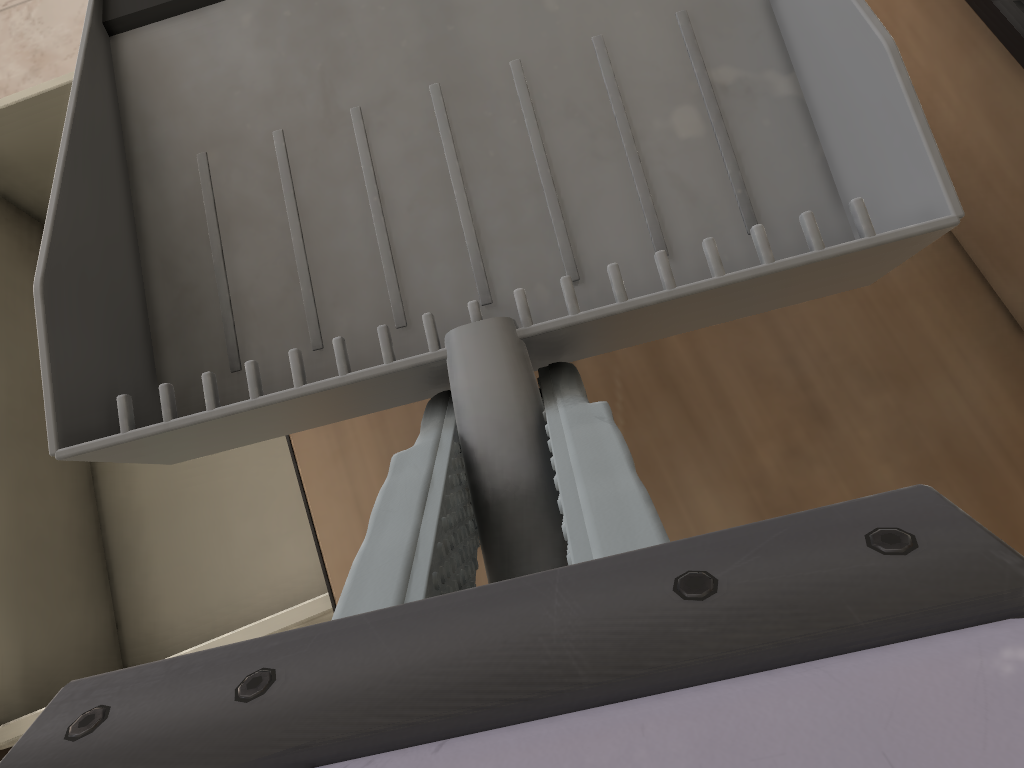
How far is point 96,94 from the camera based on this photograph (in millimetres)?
222

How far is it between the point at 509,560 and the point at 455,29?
189 millimetres

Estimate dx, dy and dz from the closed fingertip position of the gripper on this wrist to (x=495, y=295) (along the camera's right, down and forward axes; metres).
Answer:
(-0.005, -0.039, 0.020)

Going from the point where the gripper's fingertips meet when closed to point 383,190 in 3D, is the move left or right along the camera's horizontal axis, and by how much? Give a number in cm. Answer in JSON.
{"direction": "left", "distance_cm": 4.5}

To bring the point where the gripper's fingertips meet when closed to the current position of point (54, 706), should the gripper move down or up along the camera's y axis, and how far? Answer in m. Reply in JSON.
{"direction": "down", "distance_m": 0.031}

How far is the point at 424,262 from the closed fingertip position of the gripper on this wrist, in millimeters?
64

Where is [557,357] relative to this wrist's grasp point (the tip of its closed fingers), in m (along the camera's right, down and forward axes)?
(0.015, -0.017, 0.004)

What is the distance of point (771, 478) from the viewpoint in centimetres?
28.2

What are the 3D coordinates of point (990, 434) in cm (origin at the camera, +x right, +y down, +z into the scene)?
(21.9, 2.3, 28.0)

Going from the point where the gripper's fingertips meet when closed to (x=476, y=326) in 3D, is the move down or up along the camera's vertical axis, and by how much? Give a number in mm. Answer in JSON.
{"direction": "up", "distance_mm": 23}

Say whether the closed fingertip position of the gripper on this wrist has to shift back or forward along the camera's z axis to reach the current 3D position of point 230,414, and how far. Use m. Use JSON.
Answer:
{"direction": "back", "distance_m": 0.023}

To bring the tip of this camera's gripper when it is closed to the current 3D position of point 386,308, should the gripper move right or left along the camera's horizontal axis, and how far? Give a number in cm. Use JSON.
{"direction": "left", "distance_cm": 4.2}

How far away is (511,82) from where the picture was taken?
0.22 meters

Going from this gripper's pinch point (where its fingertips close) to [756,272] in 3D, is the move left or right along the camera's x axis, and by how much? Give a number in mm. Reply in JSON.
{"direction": "right", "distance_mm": 62}

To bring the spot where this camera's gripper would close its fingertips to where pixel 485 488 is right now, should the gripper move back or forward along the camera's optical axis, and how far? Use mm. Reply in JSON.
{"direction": "back", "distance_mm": 41}

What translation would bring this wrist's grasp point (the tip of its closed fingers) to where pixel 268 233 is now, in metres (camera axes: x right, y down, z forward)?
(-0.086, -0.063, 0.033)

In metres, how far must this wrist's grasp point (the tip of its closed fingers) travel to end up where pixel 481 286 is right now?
0.05

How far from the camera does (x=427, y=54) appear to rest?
0.22 meters

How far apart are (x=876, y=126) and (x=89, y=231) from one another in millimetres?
242

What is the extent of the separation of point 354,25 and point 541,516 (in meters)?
0.20
